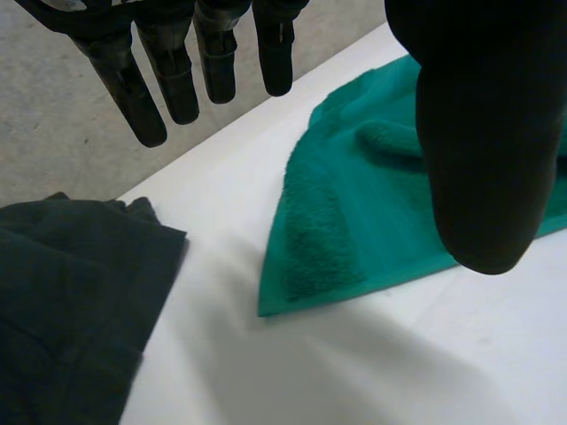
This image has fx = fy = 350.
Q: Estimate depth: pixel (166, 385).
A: Approx. 19.6 cm
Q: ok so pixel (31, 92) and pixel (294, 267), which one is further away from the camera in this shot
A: Pixel (31, 92)
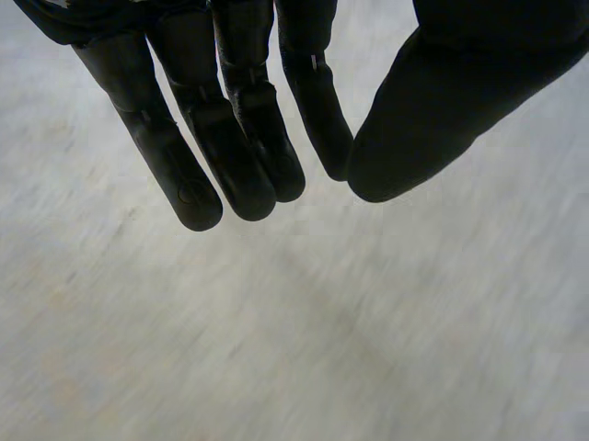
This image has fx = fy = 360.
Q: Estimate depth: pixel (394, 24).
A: Approx. 93.3 cm
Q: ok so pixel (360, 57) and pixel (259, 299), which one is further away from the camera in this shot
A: Pixel (360, 57)
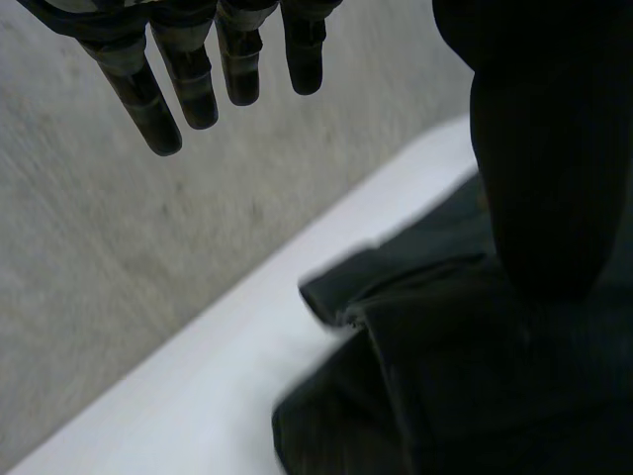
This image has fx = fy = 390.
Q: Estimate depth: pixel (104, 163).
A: Approx. 50.6 cm
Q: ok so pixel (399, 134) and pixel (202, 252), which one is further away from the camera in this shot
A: Pixel (399, 134)
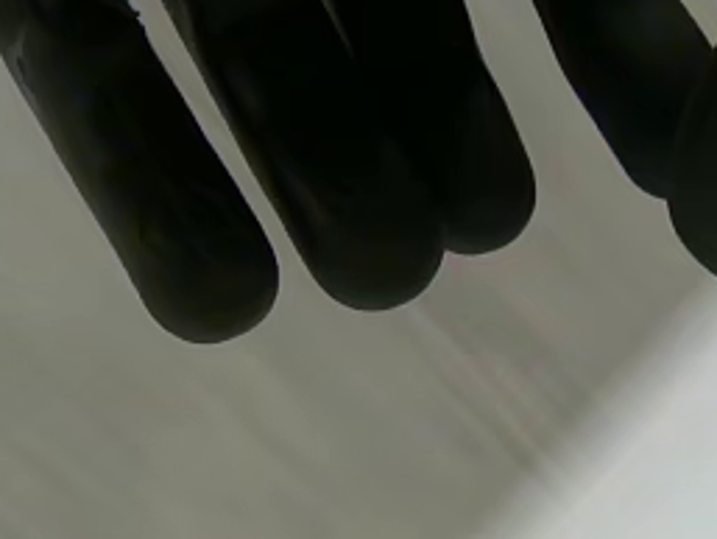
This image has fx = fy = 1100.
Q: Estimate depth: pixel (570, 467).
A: Approx. 66.9 cm
